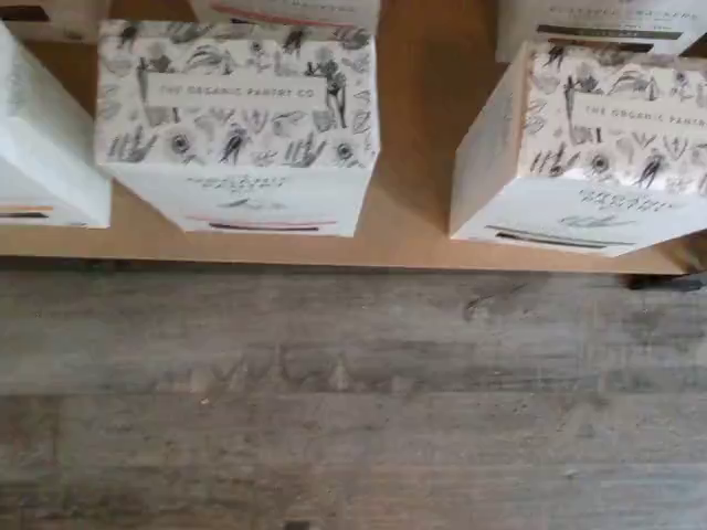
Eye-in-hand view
Input: The spot at pixel (x=666, y=508) vs the spot at pixel (x=59, y=230): is the first one farther from the camera? Write 1 for yes and 0 for no.
Output: 1
Input: is the shelf board at pixel (x=409, y=248) closer than 7.8 inches to the camera
Write 1 for yes and 0 for no.
Output: 0
Input: Which sits closer to the camera, the spot at pixel (x=138, y=446) or the spot at pixel (x=164, y=106), in this frame?
Output: The spot at pixel (x=164, y=106), I think.
Input: How far away does the spot at pixel (x=297, y=54) sit from the point where this was shot?
Output: It's 11.4 inches away.
Input: Range to the spot at pixel (x=506, y=340)?
Output: The camera is 21.4 inches from the spot at pixel (x=506, y=340).
Input: What's the camera depth reading for the spot at pixel (x=528, y=488)?
Output: That's 20.8 inches.
Input: Measure how far the shelf board at pixel (x=409, y=248) and the spot at pixel (x=164, y=106) are from each other.
Output: 8.9 inches or so.
